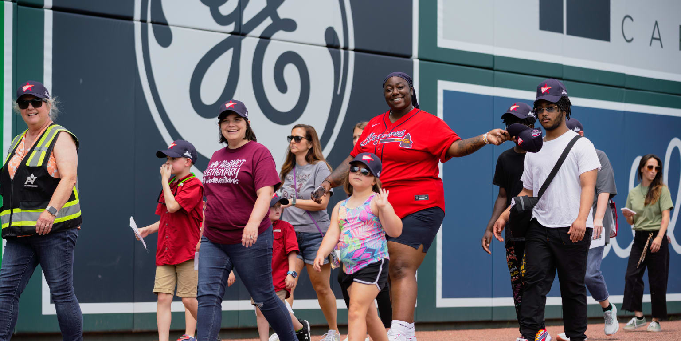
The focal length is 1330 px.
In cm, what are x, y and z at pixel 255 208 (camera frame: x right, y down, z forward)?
(-59, 26, 920)

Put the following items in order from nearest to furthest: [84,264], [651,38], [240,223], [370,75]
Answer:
[240,223] < [84,264] < [370,75] < [651,38]

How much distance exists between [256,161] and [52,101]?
5.75 feet

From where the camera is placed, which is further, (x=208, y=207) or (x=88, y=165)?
(x=88, y=165)

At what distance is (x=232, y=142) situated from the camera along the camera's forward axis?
9.96 m

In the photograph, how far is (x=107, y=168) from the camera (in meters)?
14.1

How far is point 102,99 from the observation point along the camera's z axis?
1414 centimetres

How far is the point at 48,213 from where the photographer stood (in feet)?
29.8

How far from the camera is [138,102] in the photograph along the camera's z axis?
47.6 ft

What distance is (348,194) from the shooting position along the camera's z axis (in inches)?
382

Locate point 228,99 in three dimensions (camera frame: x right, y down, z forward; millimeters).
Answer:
(-1302, -826, 15578)

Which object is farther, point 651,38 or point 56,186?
point 651,38

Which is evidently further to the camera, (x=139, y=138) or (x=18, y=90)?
(x=139, y=138)

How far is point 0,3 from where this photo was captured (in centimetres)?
1326

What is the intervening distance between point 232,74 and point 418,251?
20.9ft

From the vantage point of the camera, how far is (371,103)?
1731 centimetres

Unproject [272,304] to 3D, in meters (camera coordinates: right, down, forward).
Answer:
(-0.50, 0.97, 9.67)

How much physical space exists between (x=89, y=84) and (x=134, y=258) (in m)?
1.90

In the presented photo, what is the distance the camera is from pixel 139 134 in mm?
14492

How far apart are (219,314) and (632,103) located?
13797 millimetres

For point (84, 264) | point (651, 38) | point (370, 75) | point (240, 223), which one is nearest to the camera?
point (240, 223)

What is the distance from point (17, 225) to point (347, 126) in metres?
8.10

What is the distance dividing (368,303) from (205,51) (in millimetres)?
6937
